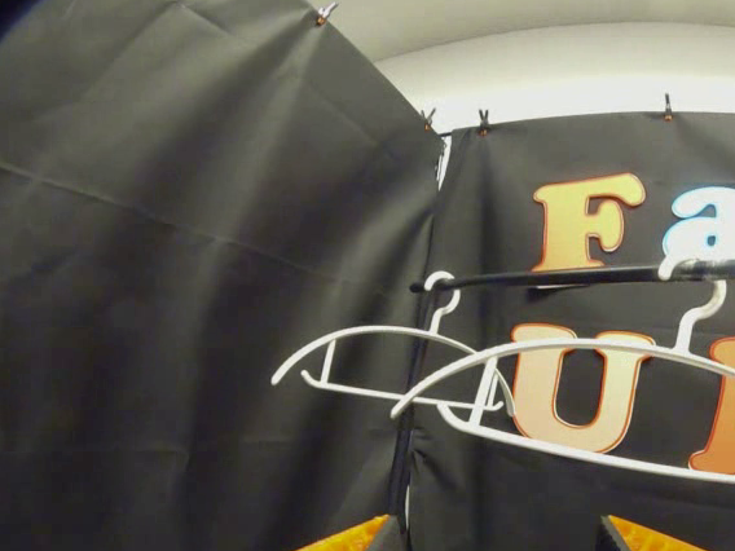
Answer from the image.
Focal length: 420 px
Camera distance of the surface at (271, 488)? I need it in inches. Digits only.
26.7
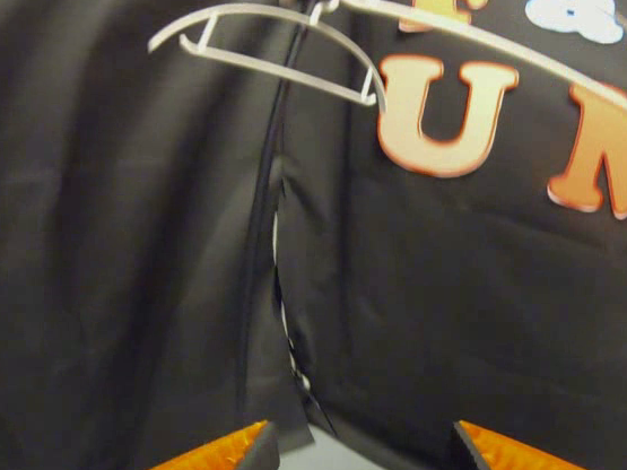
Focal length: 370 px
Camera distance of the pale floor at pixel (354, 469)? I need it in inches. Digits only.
33.1
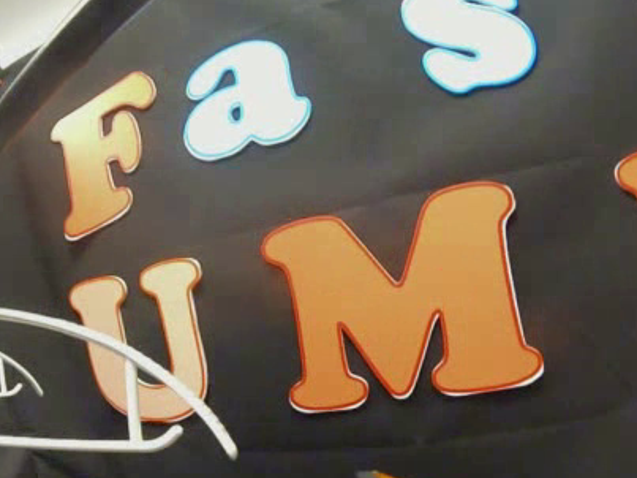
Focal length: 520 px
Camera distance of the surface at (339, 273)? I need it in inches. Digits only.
29.9
